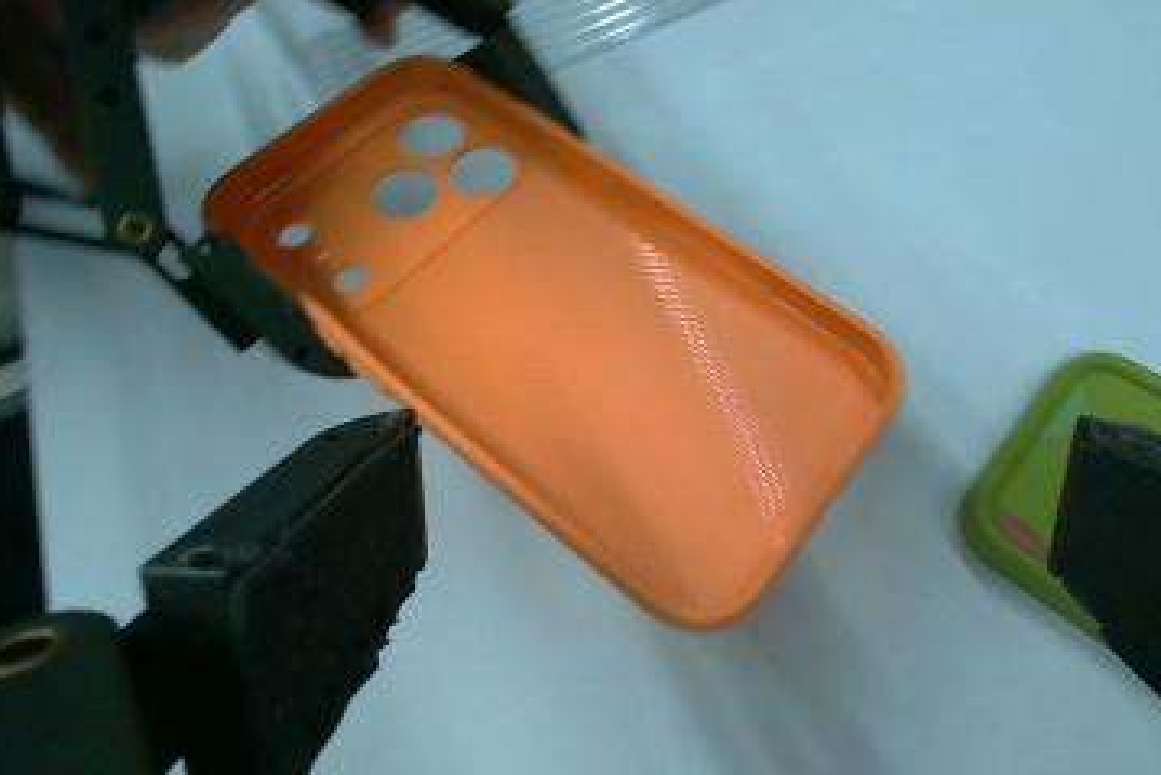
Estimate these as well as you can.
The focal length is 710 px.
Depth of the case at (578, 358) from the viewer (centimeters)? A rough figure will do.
It's about 16 cm away.

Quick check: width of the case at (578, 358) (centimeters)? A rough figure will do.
8 cm, roughly.

